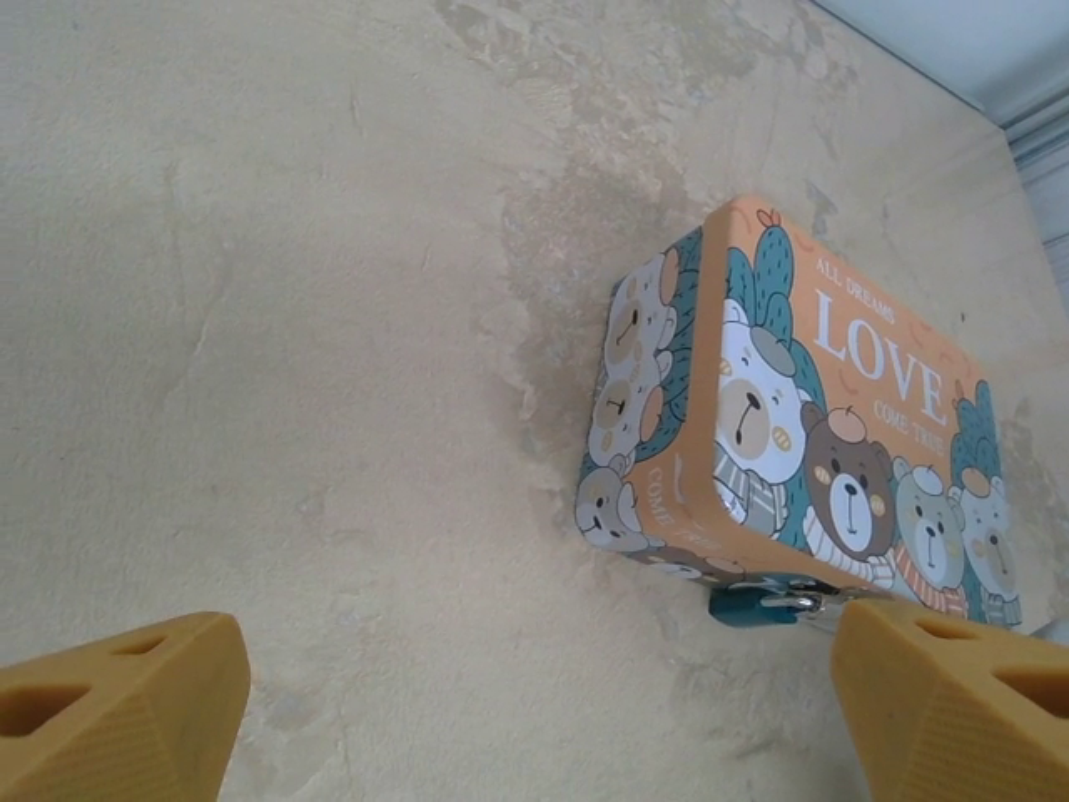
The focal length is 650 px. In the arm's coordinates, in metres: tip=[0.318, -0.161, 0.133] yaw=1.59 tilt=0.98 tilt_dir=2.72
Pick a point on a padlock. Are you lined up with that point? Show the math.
Padlock: pixel (750, 605)
Where the gripper would land if lowered vertically: (311, 649)
Gap right in the image: about 0.163 m
Gap up in the image: about 0.020 m
Image right, in the arm's axes = (cos(yaw), sin(yaw)) = (cos(1.59), sin(1.59)) = (-0.019, 1.000)
Image up, in the arm's axes = (-sin(yaw), cos(yaw)) = (-1.000, -0.019)
Move = gap right * image right + gap up * image up = 0.163 * (-0.019, 1.000) + 0.020 * (-1.000, -0.019) = (-0.023, 0.163) m
Target = tip + move = (0.318, -0.161) + (-0.023, 0.163) = (0.295, 0.002) m
Length of the move = sqrt((-0.023)^2 + 0.163^2) = 0.165 m
Lined up (within 0.02 m)? 0.165 >= 0.02, so no
